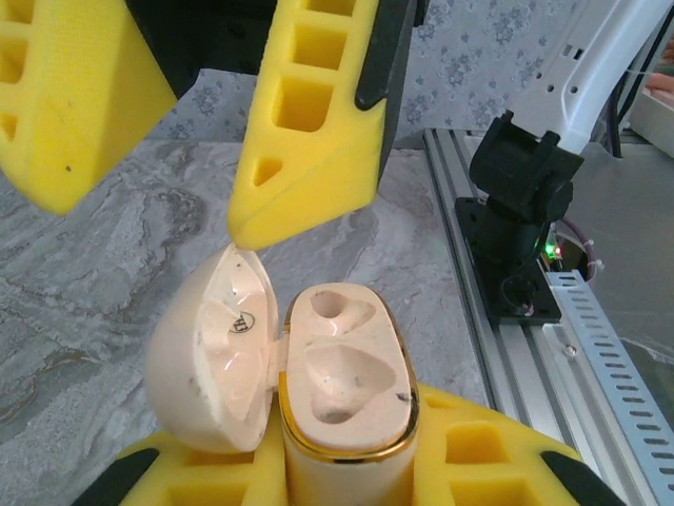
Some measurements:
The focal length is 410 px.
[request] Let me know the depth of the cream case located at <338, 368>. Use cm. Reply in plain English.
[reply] From where the picture was taken, the cream case located at <338, 368> is about 7 centimetres away.
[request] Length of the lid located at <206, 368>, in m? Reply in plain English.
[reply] Taking its longest dimension, the lid located at <206, 368> measures about 0.03 metres.
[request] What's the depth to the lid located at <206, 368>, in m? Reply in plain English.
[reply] The camera sees the lid located at <206, 368> at a depth of 0.06 metres.
